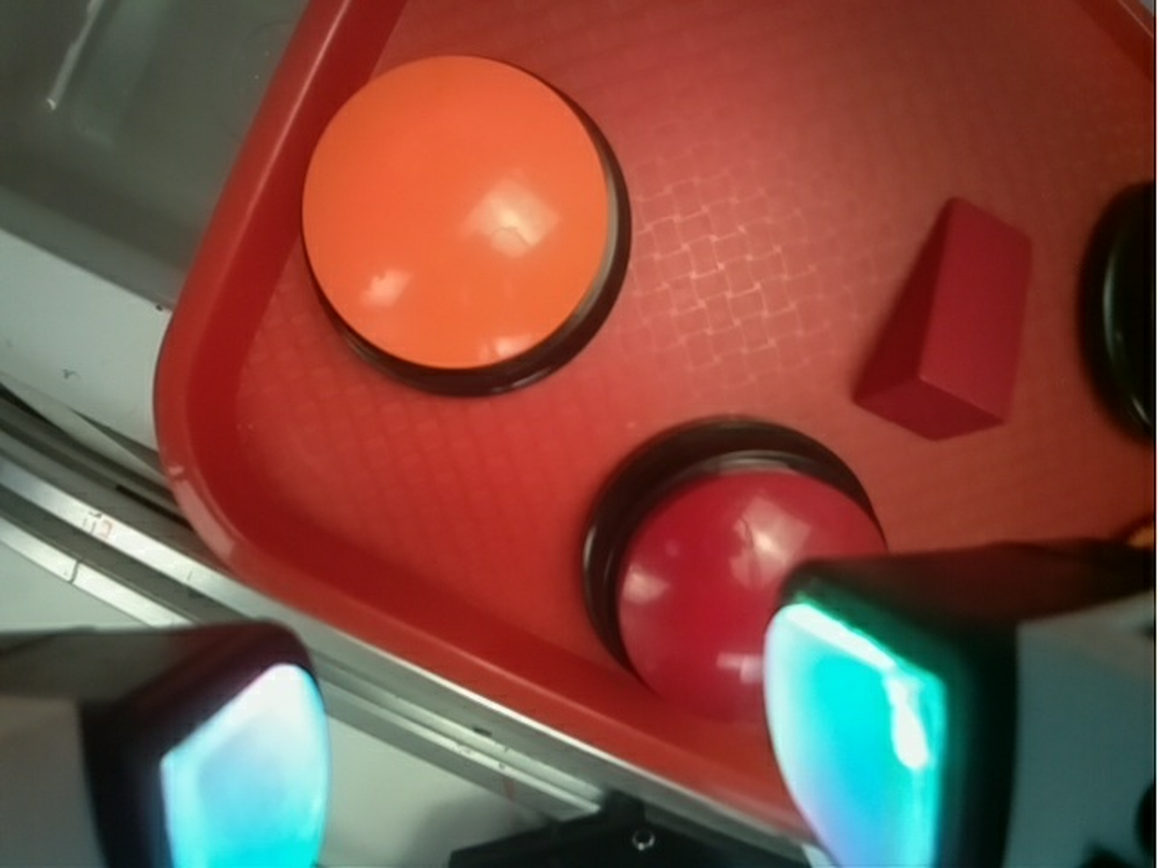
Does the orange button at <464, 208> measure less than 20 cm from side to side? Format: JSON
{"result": true}
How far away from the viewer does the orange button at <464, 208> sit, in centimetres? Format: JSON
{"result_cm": 13.2}
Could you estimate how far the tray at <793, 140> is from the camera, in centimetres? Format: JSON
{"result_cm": 16.2}
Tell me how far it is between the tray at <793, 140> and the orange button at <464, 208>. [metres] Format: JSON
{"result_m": 0.098}
